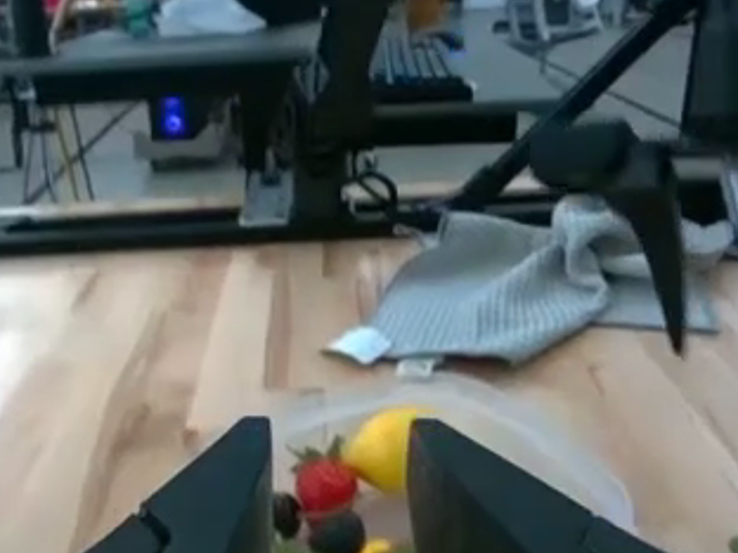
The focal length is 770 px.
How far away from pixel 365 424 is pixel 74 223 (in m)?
0.529

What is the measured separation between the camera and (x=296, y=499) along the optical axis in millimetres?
375

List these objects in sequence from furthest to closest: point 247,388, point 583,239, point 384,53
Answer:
point 384,53 > point 583,239 > point 247,388

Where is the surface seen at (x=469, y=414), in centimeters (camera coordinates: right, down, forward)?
(5.7, 8.1, 45.5)

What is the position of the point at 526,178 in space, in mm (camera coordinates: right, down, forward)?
(172, -109, 892)

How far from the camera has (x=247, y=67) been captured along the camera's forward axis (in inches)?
42.75

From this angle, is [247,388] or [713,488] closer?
[713,488]

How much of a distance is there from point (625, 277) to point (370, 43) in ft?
0.944

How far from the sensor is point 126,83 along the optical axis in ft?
3.636

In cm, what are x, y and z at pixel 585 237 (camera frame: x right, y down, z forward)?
(17.2, -3.1, 65.0)

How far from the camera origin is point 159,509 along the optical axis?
0.072 metres

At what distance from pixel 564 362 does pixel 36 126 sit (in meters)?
0.952

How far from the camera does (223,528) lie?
6.8 cm

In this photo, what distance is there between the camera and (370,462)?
0.391m

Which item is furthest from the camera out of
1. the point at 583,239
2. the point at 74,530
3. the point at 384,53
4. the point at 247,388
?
the point at 384,53

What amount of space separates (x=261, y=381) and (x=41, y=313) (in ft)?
0.796

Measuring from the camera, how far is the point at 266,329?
0.606m

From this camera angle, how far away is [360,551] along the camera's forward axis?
0.357 m

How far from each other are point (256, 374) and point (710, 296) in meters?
0.365

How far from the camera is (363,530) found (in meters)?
0.366

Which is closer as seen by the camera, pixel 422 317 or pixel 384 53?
pixel 422 317

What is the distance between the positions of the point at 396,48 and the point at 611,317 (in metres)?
0.813
